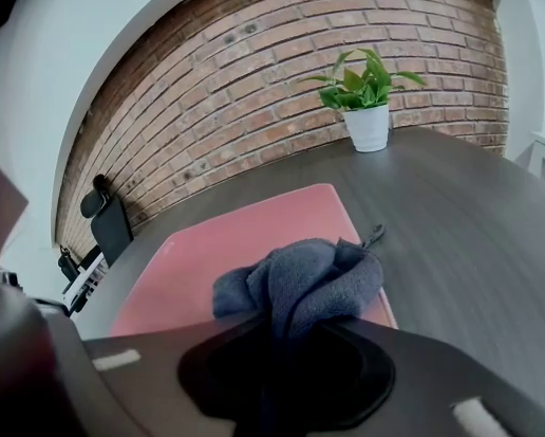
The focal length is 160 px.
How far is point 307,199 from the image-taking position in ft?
0.796

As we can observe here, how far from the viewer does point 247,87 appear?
432mm

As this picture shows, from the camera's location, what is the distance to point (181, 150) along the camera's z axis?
0.581 metres

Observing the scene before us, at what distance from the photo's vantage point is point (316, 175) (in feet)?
1.015

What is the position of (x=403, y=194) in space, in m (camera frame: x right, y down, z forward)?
(0.164, -0.033, 0.162)

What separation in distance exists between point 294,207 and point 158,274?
268 millimetres

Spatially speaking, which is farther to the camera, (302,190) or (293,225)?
(302,190)

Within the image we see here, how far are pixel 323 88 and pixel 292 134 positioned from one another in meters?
0.178

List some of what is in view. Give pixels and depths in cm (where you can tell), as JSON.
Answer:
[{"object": "plant", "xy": [358, 80]}, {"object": "white pot", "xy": [368, 126], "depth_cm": 27.8}, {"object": "cloth", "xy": [306, 277], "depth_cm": 9.3}, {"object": "brick wall", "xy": [300, 60]}]

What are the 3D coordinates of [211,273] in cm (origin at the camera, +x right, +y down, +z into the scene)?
(-7.9, 7.0, 19.4)

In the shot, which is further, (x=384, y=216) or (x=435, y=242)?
(x=384, y=216)

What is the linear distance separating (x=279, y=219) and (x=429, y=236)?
182 mm

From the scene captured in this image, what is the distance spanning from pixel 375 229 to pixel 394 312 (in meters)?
0.087

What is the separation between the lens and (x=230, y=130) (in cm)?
51.8

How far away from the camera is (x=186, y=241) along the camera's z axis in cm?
30.9

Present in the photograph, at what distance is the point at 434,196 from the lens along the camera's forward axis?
136mm

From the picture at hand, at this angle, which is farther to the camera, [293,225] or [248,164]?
[248,164]

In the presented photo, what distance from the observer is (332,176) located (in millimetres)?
278
